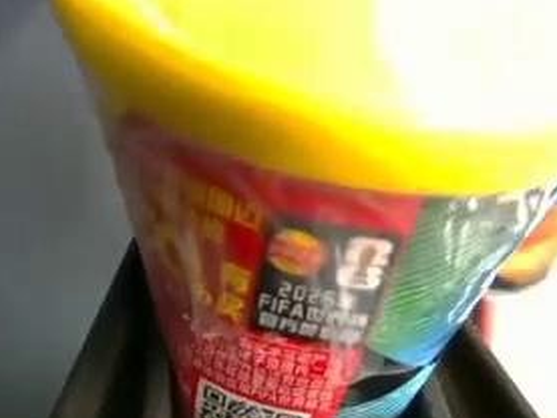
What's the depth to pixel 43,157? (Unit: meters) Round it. Maybe 0.33 meters.
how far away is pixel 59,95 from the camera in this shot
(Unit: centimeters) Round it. That's 36 centimeters.
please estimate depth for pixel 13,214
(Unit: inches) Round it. It's roughly 12 inches from the lens.
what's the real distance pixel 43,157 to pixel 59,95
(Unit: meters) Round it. I get 0.05 meters.
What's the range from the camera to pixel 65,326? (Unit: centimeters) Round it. It's roughly 26 centimeters from the lens.
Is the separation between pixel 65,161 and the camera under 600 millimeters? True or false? True.
